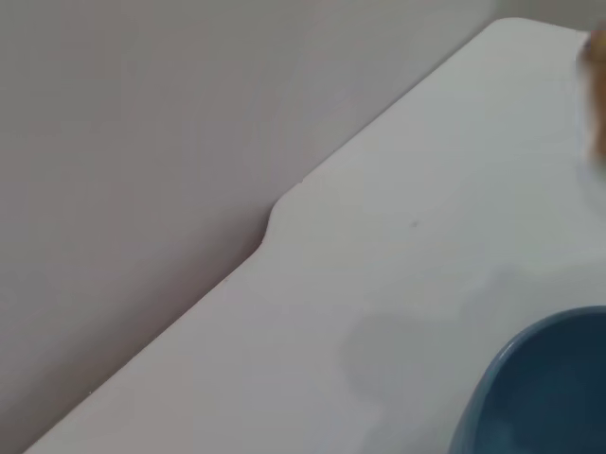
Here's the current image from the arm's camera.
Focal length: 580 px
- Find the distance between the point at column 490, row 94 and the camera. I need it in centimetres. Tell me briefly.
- The depth is 52cm.
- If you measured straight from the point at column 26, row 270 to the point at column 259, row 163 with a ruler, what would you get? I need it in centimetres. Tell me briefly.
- It's about 17cm.
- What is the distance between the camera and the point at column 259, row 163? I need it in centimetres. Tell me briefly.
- 41cm.
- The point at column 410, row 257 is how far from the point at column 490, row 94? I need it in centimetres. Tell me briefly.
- My estimate is 21cm.
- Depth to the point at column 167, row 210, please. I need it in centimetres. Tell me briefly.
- Roughly 35cm.
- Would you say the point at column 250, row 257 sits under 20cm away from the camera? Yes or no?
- No
